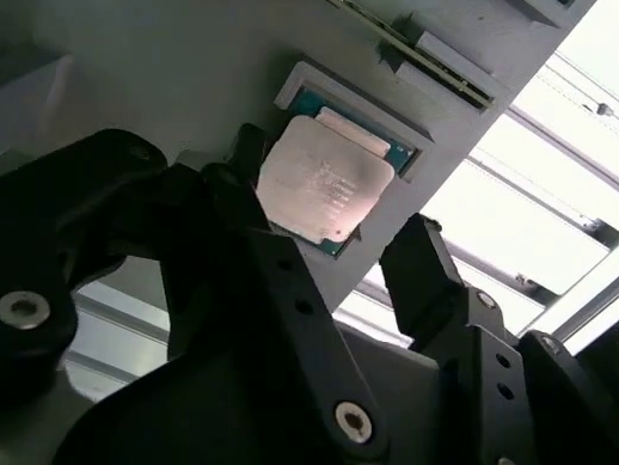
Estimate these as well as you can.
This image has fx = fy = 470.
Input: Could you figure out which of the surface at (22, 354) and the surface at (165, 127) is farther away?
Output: surface at (165, 127)
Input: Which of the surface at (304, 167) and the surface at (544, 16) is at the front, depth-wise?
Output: surface at (544, 16)
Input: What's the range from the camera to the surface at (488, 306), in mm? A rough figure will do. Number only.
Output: 118
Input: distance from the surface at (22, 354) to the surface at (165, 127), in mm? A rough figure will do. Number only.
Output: 133
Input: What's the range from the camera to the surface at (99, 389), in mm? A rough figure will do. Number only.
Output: 262
